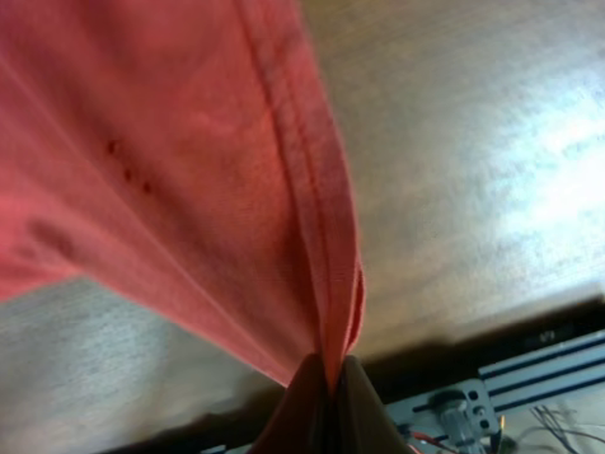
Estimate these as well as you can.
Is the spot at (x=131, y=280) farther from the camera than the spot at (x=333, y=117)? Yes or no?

yes

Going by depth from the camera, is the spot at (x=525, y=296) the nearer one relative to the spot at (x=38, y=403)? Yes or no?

yes

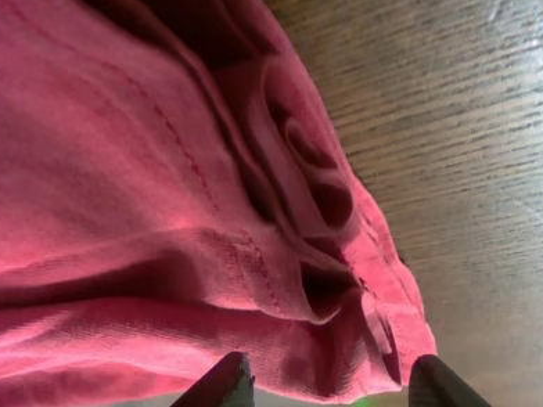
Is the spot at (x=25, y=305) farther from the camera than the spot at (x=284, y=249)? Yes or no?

yes

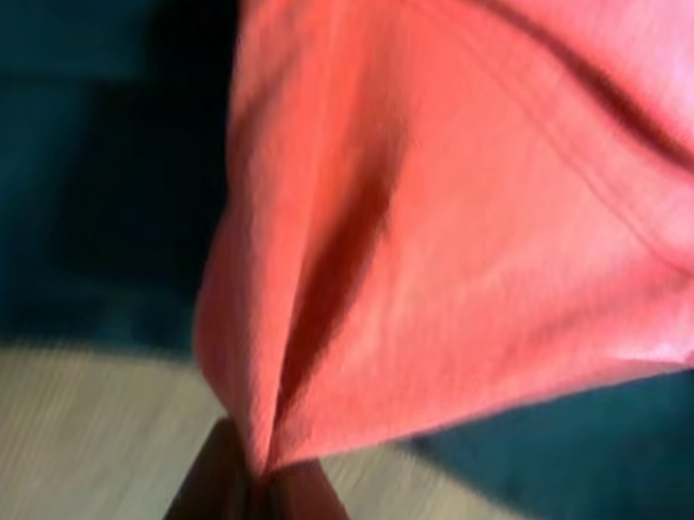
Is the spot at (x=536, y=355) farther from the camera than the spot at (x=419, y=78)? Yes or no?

yes

